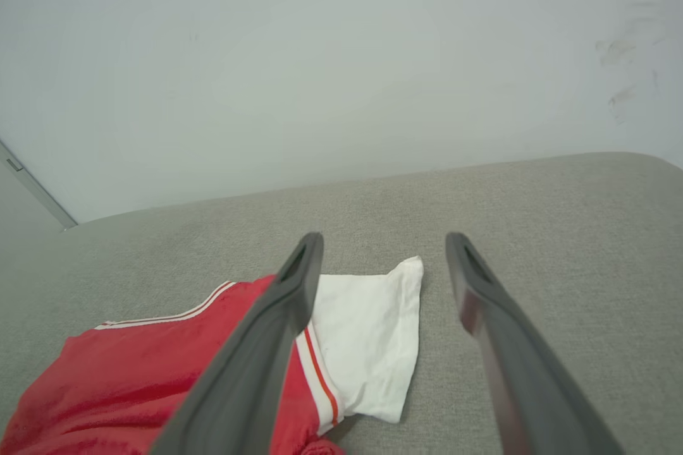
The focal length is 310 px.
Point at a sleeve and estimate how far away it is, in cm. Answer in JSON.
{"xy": [366, 335], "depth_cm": 25.3}
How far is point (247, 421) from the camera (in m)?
0.06
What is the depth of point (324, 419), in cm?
20.2
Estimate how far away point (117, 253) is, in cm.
44.9
